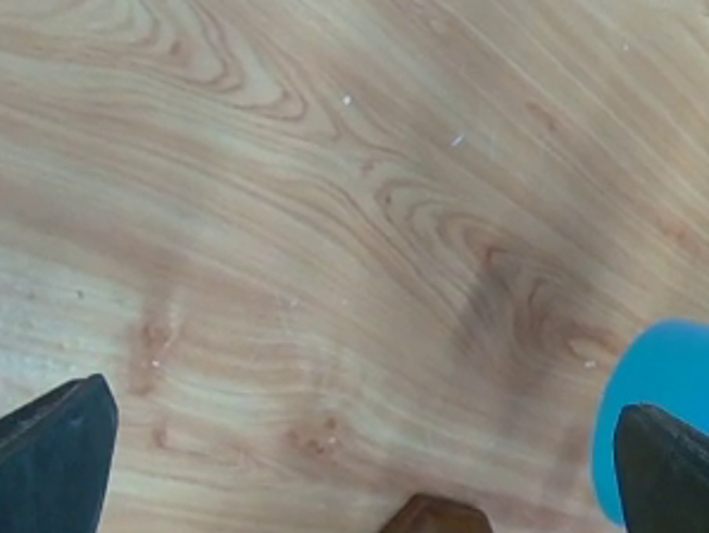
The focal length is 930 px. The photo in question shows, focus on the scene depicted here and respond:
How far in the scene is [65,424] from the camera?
126mm

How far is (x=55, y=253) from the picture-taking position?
11.17 inches

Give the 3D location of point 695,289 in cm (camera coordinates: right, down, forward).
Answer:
(20.4, 1.4, 55.4)

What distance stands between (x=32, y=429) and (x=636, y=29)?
41.6cm

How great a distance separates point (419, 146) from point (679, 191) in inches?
8.30

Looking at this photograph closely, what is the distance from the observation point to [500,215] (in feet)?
1.379

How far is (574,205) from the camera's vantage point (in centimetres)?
45.6

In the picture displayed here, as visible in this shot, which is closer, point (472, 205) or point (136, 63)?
point (136, 63)

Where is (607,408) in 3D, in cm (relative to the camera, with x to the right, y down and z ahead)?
(9.0, 5.0, 32.8)

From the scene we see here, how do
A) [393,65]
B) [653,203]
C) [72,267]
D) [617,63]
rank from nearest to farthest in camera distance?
[72,267], [393,65], [617,63], [653,203]

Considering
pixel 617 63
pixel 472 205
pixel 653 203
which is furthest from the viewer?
pixel 653 203

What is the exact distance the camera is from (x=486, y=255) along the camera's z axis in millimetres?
419

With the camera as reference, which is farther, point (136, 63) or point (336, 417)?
point (336, 417)

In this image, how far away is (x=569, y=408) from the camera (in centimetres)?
48.7

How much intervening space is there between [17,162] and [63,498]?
6.62 inches

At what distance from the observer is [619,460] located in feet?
0.467

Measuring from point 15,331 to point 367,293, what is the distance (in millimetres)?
143

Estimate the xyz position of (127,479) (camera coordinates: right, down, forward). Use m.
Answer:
(-0.077, 0.072, 0.315)

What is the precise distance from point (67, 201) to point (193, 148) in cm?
4.7

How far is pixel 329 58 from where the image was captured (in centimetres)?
34.0

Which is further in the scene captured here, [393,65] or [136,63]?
[393,65]

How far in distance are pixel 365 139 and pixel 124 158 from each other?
0.333ft

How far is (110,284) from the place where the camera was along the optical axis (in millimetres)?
298
